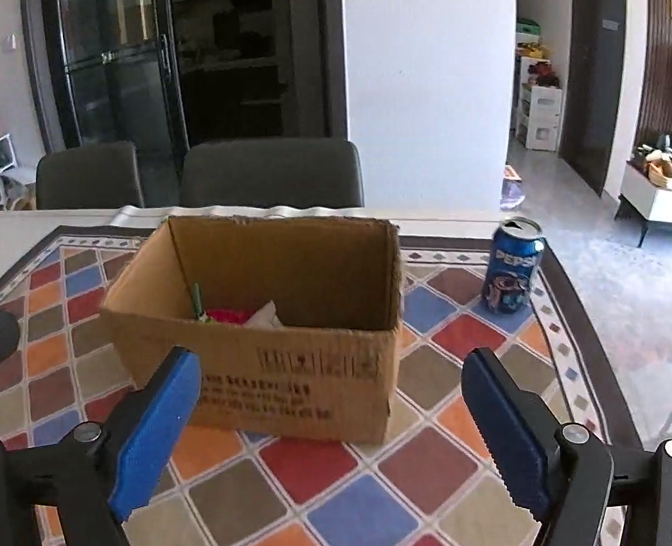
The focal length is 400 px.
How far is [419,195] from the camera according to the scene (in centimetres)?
148.8

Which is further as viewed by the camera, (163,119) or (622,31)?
(622,31)

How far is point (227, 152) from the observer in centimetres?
74.6

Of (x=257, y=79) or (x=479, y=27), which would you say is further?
(x=257, y=79)

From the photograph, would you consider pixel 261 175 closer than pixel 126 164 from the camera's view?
Yes

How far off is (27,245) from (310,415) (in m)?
0.756

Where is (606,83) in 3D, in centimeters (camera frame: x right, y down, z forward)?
(205.9, -137.2, 221.5)

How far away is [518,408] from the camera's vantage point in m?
0.086

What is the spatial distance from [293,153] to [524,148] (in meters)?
3.177

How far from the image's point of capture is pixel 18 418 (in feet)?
1.089

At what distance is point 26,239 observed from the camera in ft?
2.248

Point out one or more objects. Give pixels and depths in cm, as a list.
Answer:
- blue Pepsi can [512, 273]: 42.4 cm
- tablecloth [358, 517]: 27.9 cm

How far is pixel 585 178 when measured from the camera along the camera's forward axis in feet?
8.685

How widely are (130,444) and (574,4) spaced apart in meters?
3.671

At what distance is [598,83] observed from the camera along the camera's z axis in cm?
234.6

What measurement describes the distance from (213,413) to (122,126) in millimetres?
1760

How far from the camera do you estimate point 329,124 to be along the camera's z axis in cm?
137.6

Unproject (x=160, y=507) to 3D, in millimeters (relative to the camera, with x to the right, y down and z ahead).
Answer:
(-151, 208, 279)
